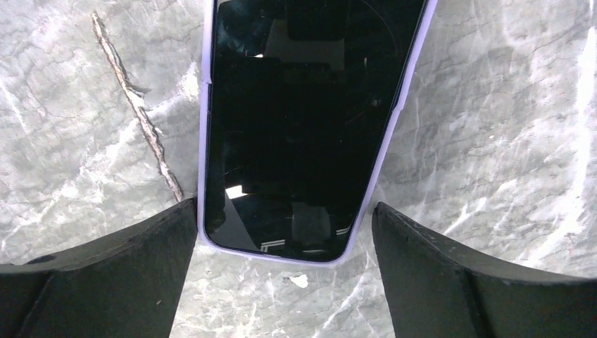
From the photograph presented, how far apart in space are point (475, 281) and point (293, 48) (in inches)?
3.60

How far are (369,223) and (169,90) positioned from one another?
0.370 ft

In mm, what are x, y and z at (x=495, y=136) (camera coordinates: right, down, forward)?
(87, -15, 133)

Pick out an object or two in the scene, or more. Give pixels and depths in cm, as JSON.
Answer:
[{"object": "phone case", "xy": [202, 141], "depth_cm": 13.0}]

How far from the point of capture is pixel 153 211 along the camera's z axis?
0.15 metres

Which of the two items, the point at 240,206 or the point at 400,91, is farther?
the point at 240,206

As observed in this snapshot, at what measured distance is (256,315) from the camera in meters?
0.19

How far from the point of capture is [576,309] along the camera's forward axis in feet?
0.14

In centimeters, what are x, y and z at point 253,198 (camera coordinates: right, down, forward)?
(-2.0, 1.3, 13.9)

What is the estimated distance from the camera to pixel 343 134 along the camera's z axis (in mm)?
125

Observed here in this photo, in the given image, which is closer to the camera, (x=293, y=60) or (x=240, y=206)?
(x=293, y=60)

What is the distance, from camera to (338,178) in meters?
0.13

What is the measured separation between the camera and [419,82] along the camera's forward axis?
0.401 ft

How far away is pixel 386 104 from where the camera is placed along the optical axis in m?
0.12

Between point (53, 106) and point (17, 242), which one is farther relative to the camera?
point (17, 242)

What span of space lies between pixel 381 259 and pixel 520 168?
0.08m

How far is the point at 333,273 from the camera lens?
0.568 feet

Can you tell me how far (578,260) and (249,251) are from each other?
18.0 cm
